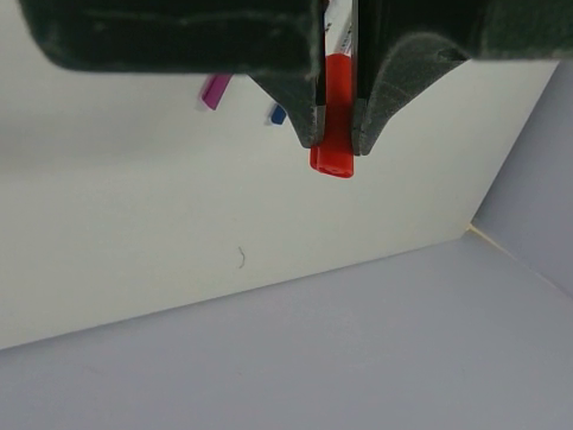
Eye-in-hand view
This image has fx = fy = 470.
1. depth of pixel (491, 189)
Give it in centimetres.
85.3 cm
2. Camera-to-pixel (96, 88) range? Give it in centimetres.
34.1 cm
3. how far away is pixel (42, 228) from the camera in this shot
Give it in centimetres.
38.4 cm
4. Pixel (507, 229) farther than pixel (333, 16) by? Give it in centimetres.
43.2 cm
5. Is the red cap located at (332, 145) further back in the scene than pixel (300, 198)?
No
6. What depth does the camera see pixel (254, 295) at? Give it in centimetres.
58.3 cm
